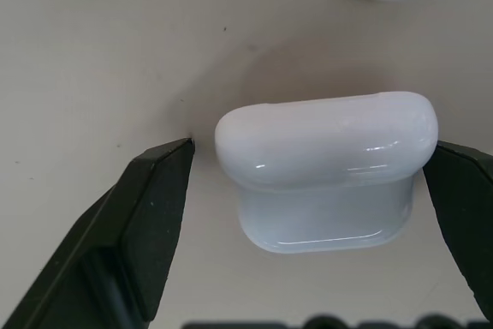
1. Could you tell me the width of the white case? No need to be exact.
Around 0.04 meters across.
2. What's the range from the camera to the white case? No need to be exact.
It's 0.07 meters away.
